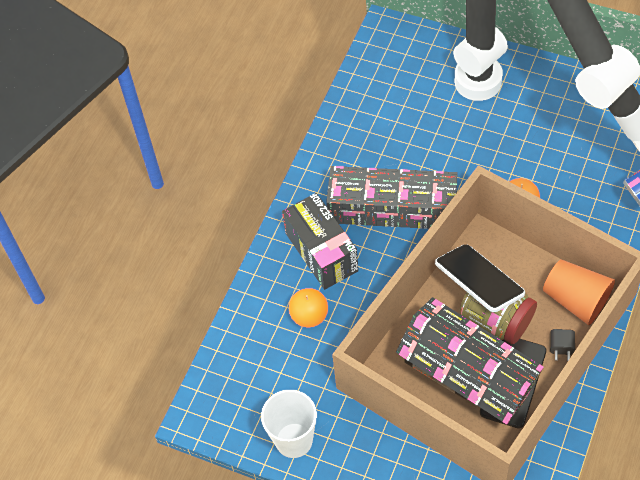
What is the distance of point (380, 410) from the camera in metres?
1.894

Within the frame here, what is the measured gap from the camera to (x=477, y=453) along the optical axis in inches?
70.09

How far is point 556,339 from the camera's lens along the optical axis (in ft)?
6.333

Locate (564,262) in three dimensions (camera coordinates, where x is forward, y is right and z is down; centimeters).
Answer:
(195.4, 38.0, 3.5)

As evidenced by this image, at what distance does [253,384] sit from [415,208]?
38.4 cm

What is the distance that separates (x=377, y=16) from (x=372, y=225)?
17.87 inches

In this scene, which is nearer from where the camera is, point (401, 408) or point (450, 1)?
point (401, 408)

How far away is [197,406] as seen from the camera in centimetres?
194.1

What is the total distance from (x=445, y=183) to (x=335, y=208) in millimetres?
183

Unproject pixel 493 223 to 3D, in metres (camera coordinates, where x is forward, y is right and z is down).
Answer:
(2.074, 0.286, -0.027)

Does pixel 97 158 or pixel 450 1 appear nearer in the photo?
pixel 450 1

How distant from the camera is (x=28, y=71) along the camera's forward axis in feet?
8.187

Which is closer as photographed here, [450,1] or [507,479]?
[507,479]

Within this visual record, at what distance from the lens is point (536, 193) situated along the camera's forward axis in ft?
6.708

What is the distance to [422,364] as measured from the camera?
184.7 cm

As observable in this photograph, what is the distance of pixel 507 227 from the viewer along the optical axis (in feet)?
6.760

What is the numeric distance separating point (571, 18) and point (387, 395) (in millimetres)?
599
